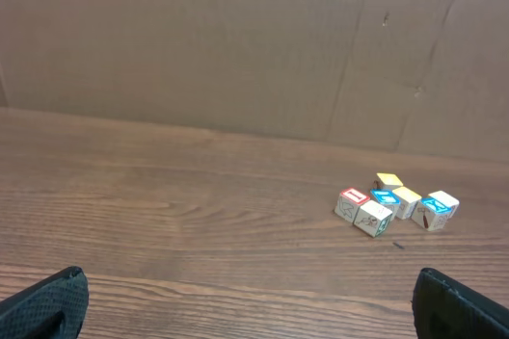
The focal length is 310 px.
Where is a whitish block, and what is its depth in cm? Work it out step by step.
Position in the image: (372, 221)
Edge pixels: (359, 210), (387, 226)
Apparent span = sqrt((387 - 359)^2 + (226 - 210)^2) = 32 px
True span: about 3.8 cm
Distance = focal length * true span / apparent span = 310 * 3.8 / 32 = 36.8 cm
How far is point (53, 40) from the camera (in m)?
0.55
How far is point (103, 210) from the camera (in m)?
0.38
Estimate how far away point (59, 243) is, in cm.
32.3
